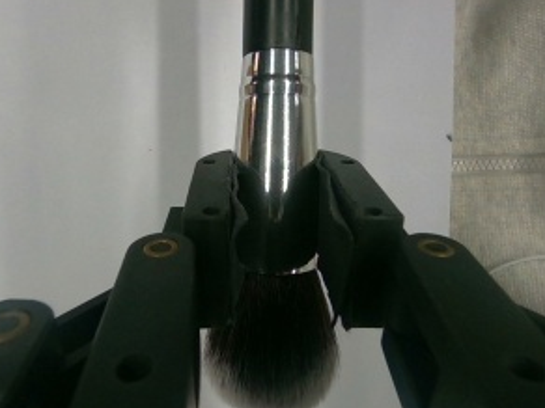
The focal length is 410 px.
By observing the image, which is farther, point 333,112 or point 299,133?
point 333,112

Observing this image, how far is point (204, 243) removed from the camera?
0.249 feet

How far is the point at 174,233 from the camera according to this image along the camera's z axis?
7.6 centimetres

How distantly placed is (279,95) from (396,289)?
4.6 cm

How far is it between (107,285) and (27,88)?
95 millimetres

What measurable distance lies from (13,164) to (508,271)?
26.0cm

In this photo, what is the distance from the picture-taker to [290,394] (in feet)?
0.302

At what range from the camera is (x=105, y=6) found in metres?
0.174

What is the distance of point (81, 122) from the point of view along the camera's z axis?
17.5 centimetres

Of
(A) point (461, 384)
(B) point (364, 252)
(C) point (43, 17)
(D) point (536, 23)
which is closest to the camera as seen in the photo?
(A) point (461, 384)

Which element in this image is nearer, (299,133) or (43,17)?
(299,133)

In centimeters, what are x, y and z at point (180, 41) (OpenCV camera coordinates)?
(-4.2, -7.3, 17.9)

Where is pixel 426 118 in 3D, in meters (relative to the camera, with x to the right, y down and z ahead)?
(0.074, -0.041, 0.199)

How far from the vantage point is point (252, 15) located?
0.288ft

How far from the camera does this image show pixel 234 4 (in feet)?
0.597

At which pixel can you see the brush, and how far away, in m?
(277, 125), 0.088 m

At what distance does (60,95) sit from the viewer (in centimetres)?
17.3

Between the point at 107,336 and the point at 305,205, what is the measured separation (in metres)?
0.055
